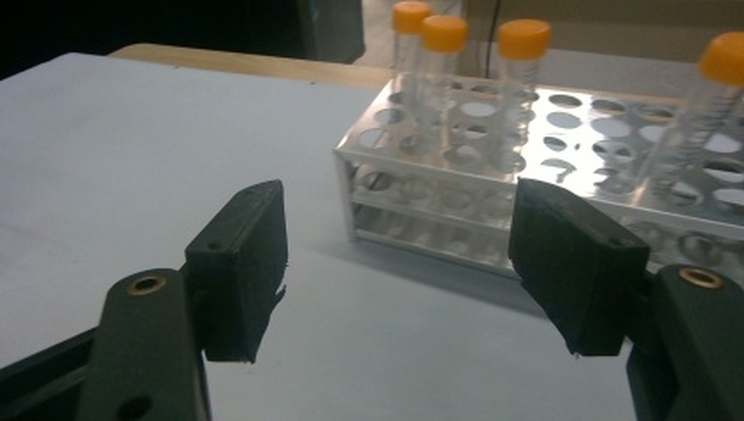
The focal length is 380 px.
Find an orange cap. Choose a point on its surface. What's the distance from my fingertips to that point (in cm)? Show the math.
Where the fingertips would meet: pixel (401, 232), depth ≈ 11.2 cm
Orange cap: pixel (525, 32), depth ≈ 16.0 cm
Ahead = object depth − fingertip depth = 16.0 − 11.2 = 4.8 cm
Right of the fingertips ≈ 5.6 cm
Down from the fingertips ≈ -8.2 cm
Straight-line distance = √(ahead² + right² + down²) = √(4.8² + 5.6² + (-8.2)²) = 11.0 cm
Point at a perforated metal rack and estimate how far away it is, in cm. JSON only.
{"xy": [427, 197], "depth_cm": 20.3}
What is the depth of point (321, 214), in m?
0.272
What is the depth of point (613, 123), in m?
0.204
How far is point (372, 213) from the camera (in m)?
0.228
